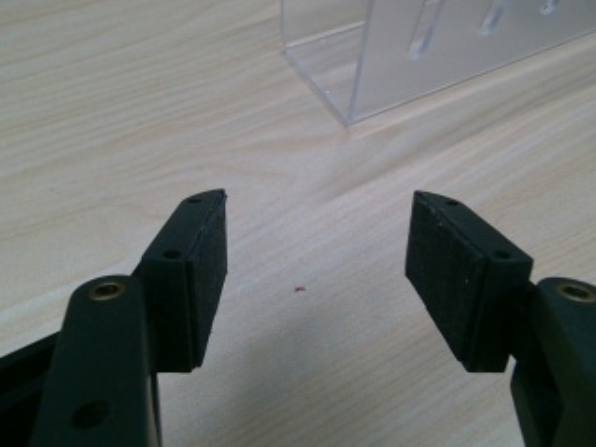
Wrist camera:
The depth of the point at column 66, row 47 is 21 cm.
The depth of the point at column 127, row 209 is 16 cm.
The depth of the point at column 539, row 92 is 21 cm.
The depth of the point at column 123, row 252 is 15 cm.
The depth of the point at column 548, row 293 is 7 cm.
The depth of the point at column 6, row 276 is 14 cm.
